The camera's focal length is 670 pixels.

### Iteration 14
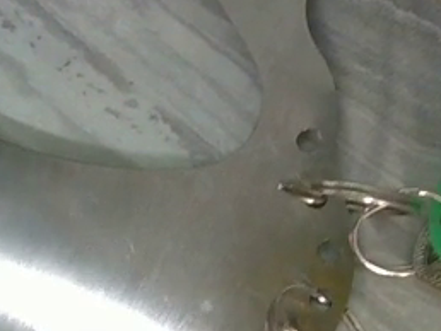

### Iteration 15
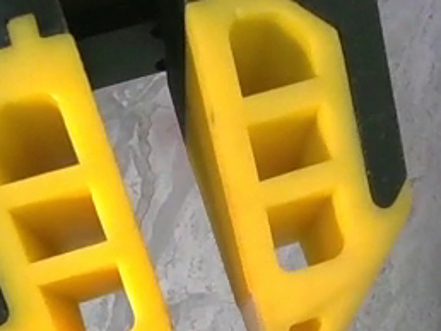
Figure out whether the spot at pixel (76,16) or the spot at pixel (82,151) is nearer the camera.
It's the spot at pixel (82,151).
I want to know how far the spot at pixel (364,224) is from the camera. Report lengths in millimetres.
96 mm from the camera.
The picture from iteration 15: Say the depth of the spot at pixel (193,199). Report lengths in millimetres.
I'd estimate 361 mm.
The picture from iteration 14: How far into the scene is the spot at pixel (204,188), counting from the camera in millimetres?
125 mm or so.
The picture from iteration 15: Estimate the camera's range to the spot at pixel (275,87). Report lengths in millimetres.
Maybe 105 mm.
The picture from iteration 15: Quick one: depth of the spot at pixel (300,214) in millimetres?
It's about 100 mm away.
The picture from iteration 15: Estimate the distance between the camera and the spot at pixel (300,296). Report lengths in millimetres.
Somewhere near 95 mm.
